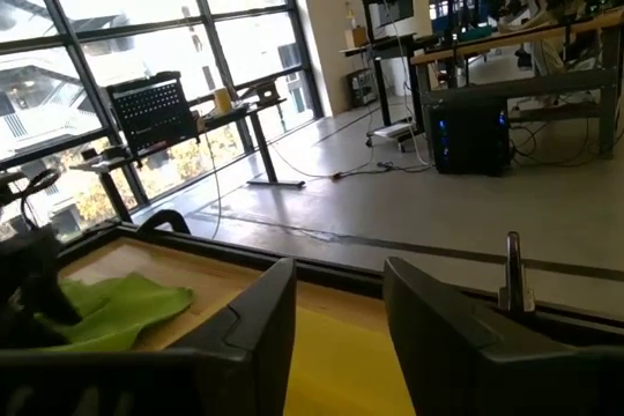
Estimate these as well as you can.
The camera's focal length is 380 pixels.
### Measured only along the gripper's pointing direction, how far away from the fingertips is the green towel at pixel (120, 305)? Report lengths in cm.
29.3 centimetres

### Gripper-to-green towel alignment offset, please. Report lengths in cm.
left: 24.3 centimetres, down: 21.8 centimetres

